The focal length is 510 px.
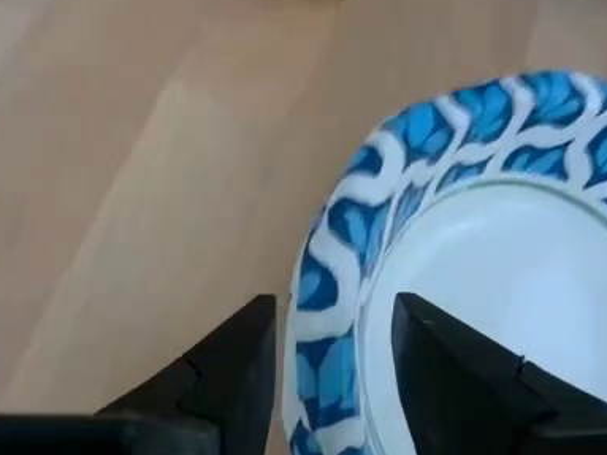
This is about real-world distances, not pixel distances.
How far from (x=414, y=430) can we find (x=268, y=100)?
134 mm

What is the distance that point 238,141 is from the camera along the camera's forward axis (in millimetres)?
183

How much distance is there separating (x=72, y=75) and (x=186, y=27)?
0.045 metres

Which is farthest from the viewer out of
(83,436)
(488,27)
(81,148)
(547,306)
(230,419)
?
(488,27)

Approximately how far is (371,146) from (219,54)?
82 millimetres

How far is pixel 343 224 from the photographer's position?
127 mm

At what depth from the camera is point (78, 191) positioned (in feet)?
0.524

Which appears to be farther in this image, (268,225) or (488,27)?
(488,27)

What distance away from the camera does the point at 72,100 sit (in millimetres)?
166

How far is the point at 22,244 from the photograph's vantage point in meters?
0.150

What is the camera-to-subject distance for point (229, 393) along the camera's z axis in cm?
6.4

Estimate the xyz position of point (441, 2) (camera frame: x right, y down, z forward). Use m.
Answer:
(0.063, -0.103, 0.235)

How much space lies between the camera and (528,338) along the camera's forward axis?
0.593 feet

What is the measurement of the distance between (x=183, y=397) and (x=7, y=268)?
0.365ft

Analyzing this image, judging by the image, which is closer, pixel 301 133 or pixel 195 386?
pixel 195 386

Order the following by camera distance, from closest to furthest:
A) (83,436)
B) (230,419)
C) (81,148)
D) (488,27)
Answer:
(83,436)
(230,419)
(81,148)
(488,27)

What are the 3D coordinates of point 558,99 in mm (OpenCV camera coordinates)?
(83, -42, 169)

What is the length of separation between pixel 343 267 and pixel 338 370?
0.024m

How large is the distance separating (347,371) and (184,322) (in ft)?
0.213

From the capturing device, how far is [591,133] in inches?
7.00

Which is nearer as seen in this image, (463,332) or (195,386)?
(195,386)

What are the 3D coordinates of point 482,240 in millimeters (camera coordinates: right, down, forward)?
(63, 4, 183)

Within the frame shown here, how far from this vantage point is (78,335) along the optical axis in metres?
0.149
